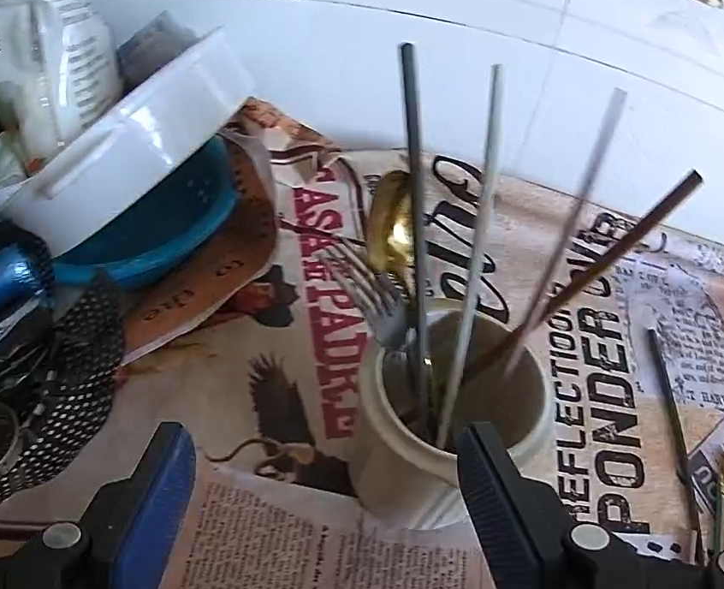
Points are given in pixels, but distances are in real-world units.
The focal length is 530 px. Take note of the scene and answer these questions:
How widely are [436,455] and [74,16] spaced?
279 millimetres

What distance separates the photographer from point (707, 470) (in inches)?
12.20

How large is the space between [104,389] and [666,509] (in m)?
0.350

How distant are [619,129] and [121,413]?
419 mm

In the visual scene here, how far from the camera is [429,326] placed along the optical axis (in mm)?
250

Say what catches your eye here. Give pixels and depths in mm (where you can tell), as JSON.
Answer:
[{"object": "white dish", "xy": [130, 151], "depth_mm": 235}, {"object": "gold spoon", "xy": [395, 229], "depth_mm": 221}, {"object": "fork", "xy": [378, 301], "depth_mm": 232}, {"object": "white utensil cup", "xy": [451, 434]}]

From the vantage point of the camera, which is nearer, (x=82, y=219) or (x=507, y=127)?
(x=82, y=219)

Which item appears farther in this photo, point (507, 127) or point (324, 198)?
point (324, 198)

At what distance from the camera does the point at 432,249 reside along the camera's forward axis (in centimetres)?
42.2

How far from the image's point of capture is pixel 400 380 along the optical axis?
0.802ft

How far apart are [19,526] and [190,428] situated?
0.394 ft

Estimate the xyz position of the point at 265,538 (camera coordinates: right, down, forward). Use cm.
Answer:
(-4.9, 12.8, 25.2)

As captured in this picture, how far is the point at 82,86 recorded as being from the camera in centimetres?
23.5

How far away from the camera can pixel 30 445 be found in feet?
0.739

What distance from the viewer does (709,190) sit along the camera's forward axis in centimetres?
39.8

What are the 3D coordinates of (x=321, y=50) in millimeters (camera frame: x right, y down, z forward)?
(-29, -185, 370)

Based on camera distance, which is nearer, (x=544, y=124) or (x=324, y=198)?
(x=544, y=124)

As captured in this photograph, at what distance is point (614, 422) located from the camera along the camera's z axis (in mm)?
331
